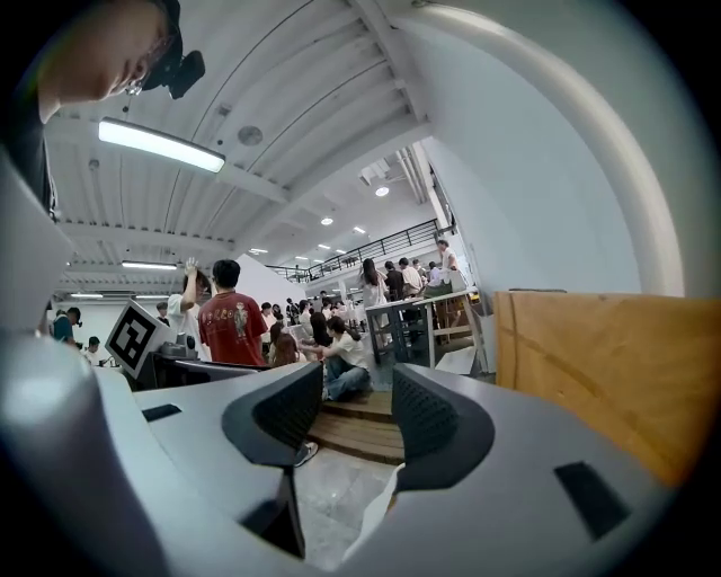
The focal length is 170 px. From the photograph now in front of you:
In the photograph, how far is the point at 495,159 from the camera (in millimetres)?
557

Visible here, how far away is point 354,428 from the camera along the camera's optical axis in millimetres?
1152

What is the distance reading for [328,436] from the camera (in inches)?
42.84

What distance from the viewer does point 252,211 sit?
2.231 meters

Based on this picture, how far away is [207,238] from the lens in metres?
2.435

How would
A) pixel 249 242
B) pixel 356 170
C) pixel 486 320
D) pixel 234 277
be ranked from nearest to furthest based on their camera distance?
pixel 234 277
pixel 486 320
pixel 356 170
pixel 249 242

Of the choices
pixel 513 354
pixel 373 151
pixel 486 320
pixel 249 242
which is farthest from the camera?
pixel 249 242

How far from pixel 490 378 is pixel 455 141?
1841mm

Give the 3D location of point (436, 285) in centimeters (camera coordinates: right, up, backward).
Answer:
(85.7, -2.7, -182.0)

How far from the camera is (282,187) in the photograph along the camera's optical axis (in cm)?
194.7

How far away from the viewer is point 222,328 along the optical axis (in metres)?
0.850

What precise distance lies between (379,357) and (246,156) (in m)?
2.807

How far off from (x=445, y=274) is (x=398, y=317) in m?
0.748

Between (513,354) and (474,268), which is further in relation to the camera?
(474,268)

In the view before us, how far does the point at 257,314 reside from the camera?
1.027m

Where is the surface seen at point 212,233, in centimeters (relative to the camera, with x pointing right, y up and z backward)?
(-260.9, 87.2, -238.3)

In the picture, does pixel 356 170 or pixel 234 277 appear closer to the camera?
pixel 234 277

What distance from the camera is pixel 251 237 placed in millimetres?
2477

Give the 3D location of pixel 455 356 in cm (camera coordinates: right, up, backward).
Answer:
(107.2, -82.7, -168.3)

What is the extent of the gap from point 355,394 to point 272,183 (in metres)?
2.625

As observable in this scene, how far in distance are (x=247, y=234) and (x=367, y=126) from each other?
8.030 feet

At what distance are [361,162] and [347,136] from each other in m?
0.316

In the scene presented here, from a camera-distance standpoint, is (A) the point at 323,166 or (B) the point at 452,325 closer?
(A) the point at 323,166
